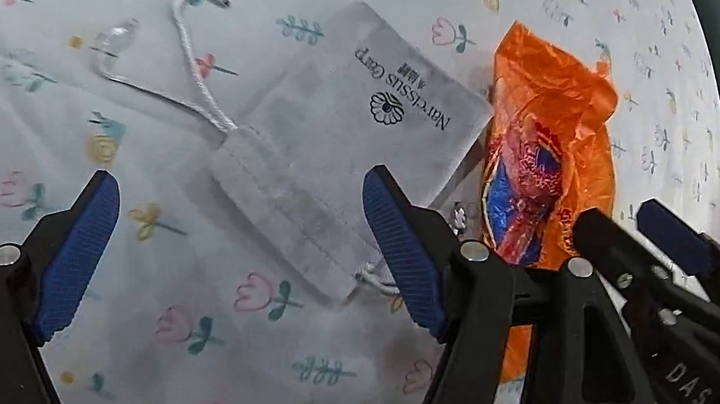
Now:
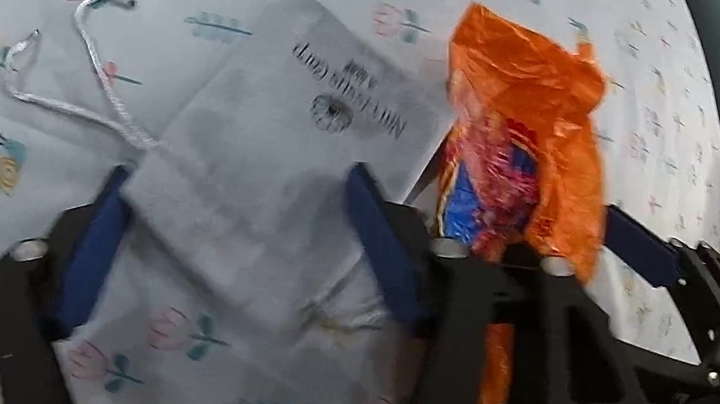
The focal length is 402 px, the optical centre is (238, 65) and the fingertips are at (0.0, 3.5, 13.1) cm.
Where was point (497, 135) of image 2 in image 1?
[528, 136]
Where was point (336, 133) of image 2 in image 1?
[391, 124]
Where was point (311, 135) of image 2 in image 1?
[370, 125]
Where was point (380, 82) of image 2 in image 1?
[428, 83]
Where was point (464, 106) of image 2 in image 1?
[504, 109]
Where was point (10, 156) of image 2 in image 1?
[107, 134]
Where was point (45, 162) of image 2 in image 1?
[141, 140]
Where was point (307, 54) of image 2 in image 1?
[368, 56]
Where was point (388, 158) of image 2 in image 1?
[433, 148]
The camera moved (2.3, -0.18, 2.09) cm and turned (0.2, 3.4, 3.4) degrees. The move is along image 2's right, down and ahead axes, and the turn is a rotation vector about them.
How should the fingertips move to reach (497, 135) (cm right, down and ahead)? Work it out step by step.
In image 1: (528, 136)
Lens distortion: large, but it has little effect on this depth
With the camera's turn undone = (528, 136) rotated by (-0.2, -3.4, -3.4) degrees = (497, 119)
Shift in y = 119 - 135 = -16 px
Pixels from centre = 119 - 65 = 54 px
Depth = (focal length * move down - pixels from centre * move ahead) / shift = (402 * (-0.18) - 54 * 2.09) / (-16) = (-72.36 - 112.86) / (-16) = -185.22 / (-16) = 11.6 cm
Right of the camera ~ 8.9 cm
Down from the camera ~ 2.4 cm
Offset = (right, down, depth) - fingertips = (8.9, 2.4, 11.6) - (0.0, 3.5, 13.1) = (8.9, -1.1, -1.5) cm
Between the fingers? no
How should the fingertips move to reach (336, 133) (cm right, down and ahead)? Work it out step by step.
In image 1: (391, 124)
Lens distortion: too large to triangulate
Estimated depth ~ 12.4 cm
Right of the camera = (x - centre x) * depth / focal length = (336 - 238) * 12.4 / 402 = 3.0 cm
Down from the camera = (y - centre y) * depth / focal length = (133 - 65) * 12.4 / 402 = 2.1 cm
Offset = (right, down, depth) - fingertips = (3.0, 2.1, 12.4) - (0.0, 3.5, 13.1) = (3.0, -1.4, -0.7) cm
Between the fingers? maybe
